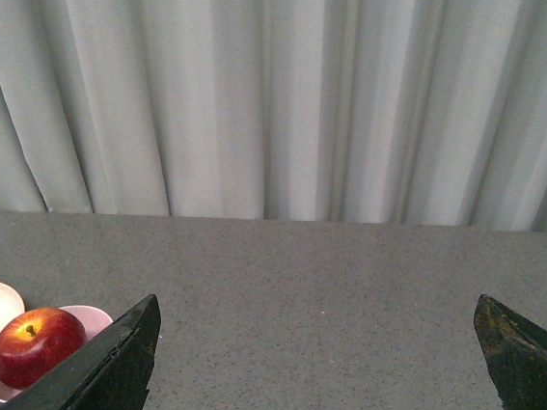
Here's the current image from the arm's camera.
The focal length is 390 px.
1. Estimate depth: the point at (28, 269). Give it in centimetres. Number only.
58.1
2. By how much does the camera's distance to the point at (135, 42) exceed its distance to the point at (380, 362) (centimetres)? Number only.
14.2
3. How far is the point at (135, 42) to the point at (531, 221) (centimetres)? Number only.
73.2
